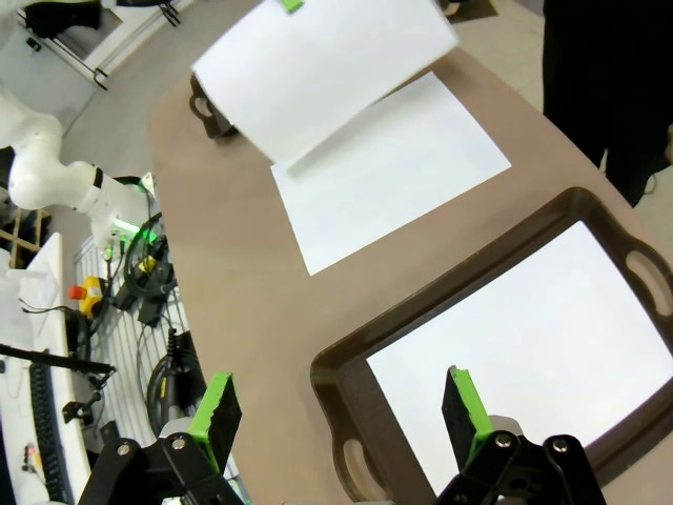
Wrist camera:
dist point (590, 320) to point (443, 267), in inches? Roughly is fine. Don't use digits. seven inches
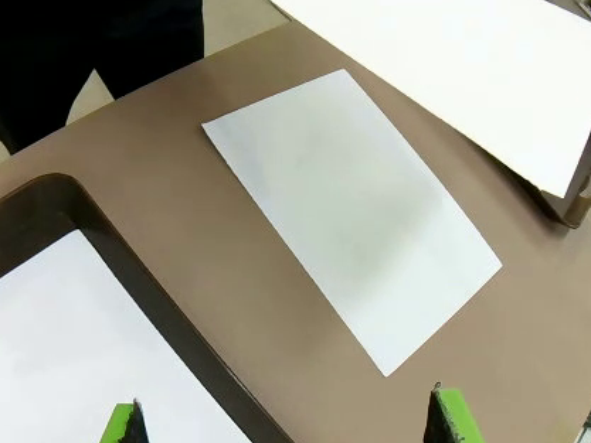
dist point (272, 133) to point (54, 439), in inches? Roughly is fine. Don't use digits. fourteen inches
